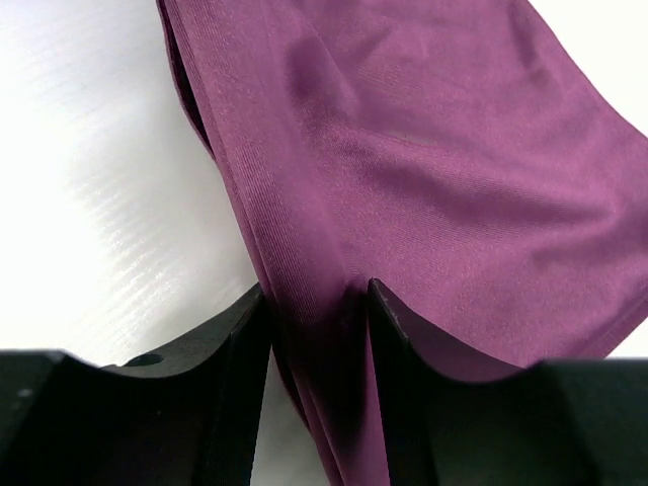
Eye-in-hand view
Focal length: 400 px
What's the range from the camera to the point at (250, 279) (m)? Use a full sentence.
In this image, the depth of the point at (250, 279) is roughly 0.154 m.
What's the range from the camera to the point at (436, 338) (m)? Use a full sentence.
In this image, the depth of the point at (436, 338) is roughly 0.092 m.
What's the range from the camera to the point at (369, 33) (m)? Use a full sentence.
In this image, the depth of the point at (369, 33) is roughly 0.194 m.
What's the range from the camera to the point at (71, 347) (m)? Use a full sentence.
In this image, the depth of the point at (71, 347) is roughly 0.132 m.
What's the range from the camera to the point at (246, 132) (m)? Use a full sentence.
In this image, the depth of the point at (246, 132) is roughly 0.119 m.
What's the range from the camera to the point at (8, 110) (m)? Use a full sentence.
In this image, the depth of the point at (8, 110) is roughly 0.146 m.
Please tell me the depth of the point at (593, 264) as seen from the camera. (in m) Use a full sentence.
Judging by eye, the point at (593, 264) is 0.194 m from the camera.
